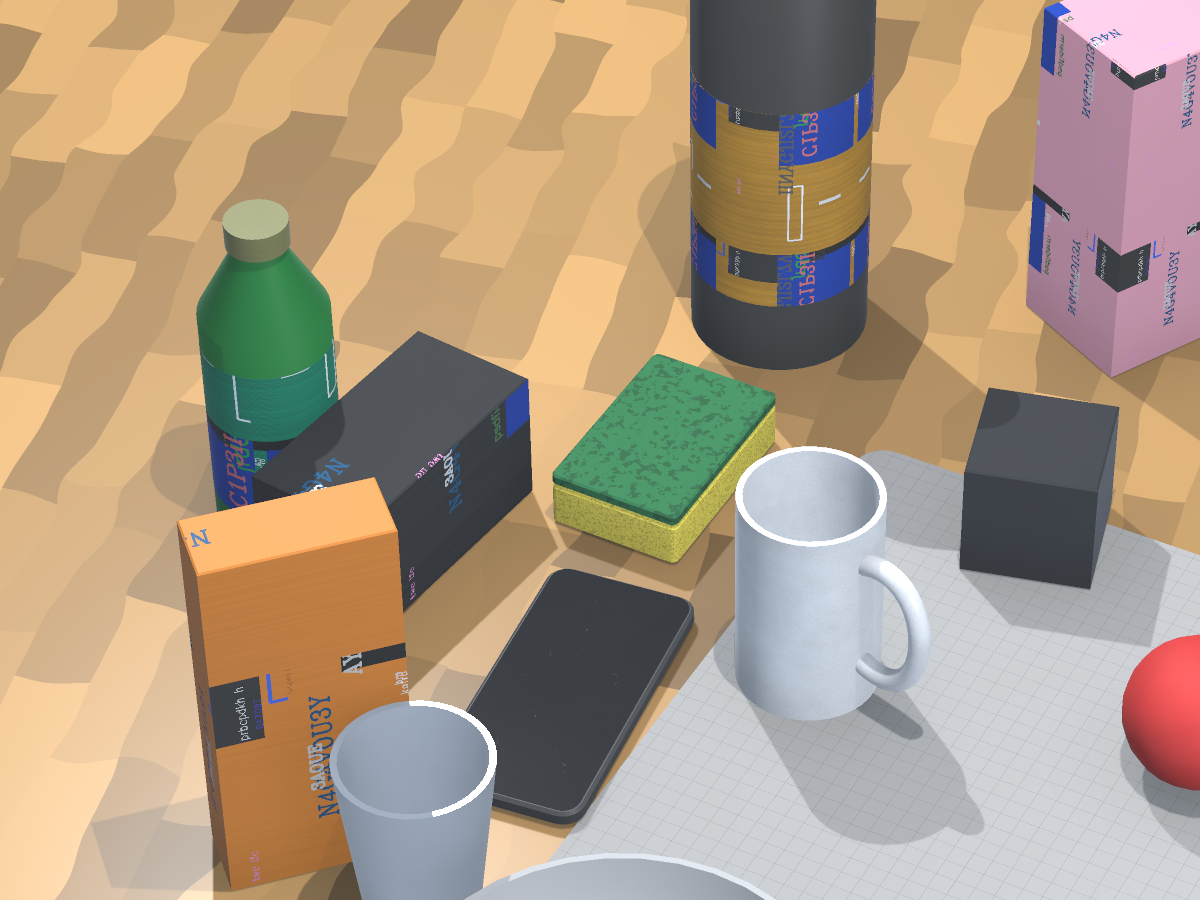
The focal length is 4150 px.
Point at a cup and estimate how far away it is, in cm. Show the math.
Pixel: (416, 800)
Edge pixels: (337, 800), (491, 800)
Size in the image = 491 − 337 = 154 px
Real size ≈ 6.3 cm
Depth = focal length × real size ÷ size in the image = 4150 × 6.3 ÷ 154 = 169.8 cm
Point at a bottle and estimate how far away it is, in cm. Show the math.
Pixel: (261, 348)
Edge pixels: (252, 200), (277, 453)
Size in the image = √((277 − 252)² + (453 − 200)²) = 254 px
Real size ≈ 12.2 cm
Depth = focal length × real size ÷ size in the image = 4150 × 12.2 ÷ 254 = 199.3 cm
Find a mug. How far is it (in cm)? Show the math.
Pixel: (817, 586)
Edge pixels: (833, 449), (833, 717)
Size in the image = 717 − 449 = 268 px
Real size ≈ 12.1 cm
Depth = focal length × real size ÷ size in the image = 4150 × 12.1 ÷ 268 = 187.4 cm
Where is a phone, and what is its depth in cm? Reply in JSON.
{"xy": [574, 688], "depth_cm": 186.3}
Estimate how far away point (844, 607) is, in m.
1.816
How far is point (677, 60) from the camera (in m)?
2.246
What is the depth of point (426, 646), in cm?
190.0
